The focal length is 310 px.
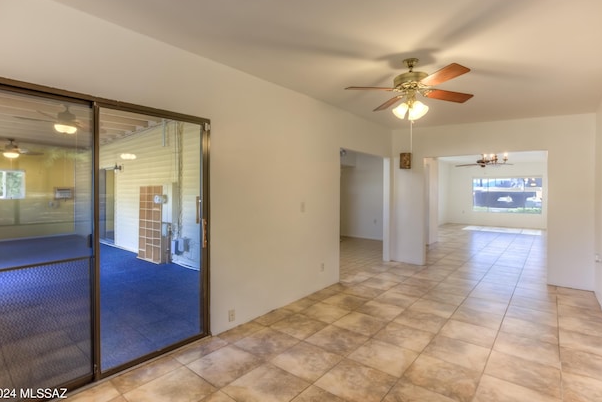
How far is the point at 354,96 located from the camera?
4074 millimetres

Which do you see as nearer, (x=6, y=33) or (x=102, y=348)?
(x=6, y=33)

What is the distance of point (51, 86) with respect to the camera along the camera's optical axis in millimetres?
2077

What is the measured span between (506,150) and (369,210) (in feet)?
14.3

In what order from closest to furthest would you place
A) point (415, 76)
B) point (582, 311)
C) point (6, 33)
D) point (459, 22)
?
point (6, 33) → point (459, 22) → point (415, 76) → point (582, 311)

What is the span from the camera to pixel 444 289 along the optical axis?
4631 millimetres

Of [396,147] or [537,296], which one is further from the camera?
[396,147]

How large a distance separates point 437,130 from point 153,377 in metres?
5.76

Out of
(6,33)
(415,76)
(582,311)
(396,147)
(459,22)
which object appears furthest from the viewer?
(396,147)

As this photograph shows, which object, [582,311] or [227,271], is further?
[582,311]

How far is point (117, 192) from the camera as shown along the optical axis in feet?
9.17

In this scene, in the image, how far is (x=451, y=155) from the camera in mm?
5806

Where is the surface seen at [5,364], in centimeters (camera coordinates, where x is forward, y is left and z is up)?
(223, 212, -117)

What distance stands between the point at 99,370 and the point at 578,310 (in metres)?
5.18

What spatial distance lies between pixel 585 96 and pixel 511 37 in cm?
239

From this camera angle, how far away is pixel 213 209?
3.06m

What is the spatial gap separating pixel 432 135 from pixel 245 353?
16.6ft

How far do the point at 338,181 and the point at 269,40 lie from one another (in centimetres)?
263

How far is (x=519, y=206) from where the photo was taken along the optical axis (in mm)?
12287

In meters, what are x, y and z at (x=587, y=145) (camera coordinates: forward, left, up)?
(4.67, -4.28, 0.83)

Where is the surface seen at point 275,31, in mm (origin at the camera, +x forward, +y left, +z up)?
(2423, 199, 1323)

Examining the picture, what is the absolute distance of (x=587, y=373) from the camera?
253cm

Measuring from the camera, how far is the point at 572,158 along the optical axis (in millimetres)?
4760
